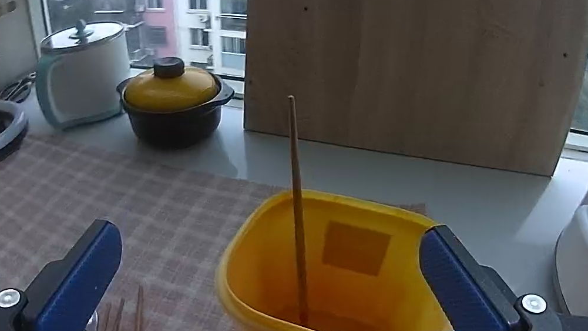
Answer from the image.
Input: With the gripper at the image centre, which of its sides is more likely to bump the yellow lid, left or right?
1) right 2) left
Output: 2) left
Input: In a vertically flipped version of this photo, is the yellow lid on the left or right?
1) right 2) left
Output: 2) left
